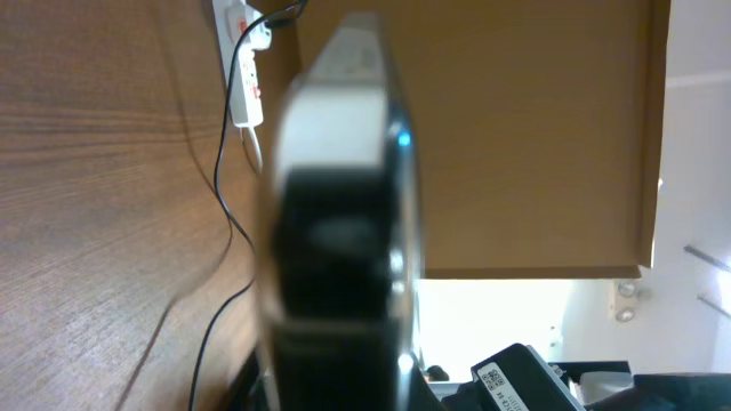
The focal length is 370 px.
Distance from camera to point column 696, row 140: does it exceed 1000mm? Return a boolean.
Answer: True
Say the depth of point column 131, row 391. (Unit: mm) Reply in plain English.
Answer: In camera coordinates, point column 131, row 391 has a depth of 303mm.
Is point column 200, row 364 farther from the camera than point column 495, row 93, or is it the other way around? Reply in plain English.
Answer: For point column 200, row 364 versus point column 495, row 93, the deeper object is point column 495, row 93.
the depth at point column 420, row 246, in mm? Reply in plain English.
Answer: The camera's distance to point column 420, row 246 comes out to 931mm.
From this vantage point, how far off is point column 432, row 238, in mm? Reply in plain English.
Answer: Looking through the camera, point column 432, row 238 is about 920mm away.
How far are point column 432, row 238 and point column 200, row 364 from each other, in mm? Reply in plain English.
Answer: The distance of point column 432, row 238 from point column 200, row 364 is about 630mm.
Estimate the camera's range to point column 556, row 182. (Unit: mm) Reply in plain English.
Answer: Point column 556, row 182 sits 838mm from the camera.
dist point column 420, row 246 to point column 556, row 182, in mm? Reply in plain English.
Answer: The real-world distance between point column 420, row 246 and point column 556, row 182 is approximately 346mm.
